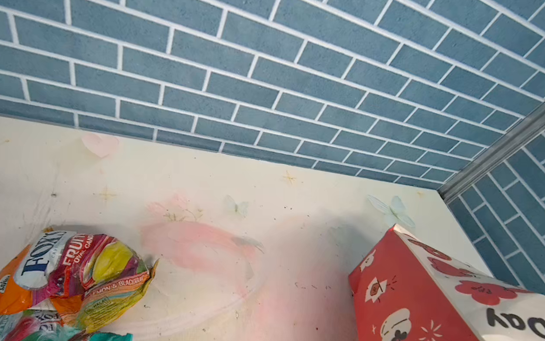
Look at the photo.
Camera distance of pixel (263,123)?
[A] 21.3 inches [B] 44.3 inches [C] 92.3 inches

[A] 21.3 inches

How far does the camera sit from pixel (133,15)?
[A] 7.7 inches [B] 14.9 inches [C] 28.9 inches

[B] 14.9 inches

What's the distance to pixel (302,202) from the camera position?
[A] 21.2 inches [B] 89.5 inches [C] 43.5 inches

[A] 21.2 inches

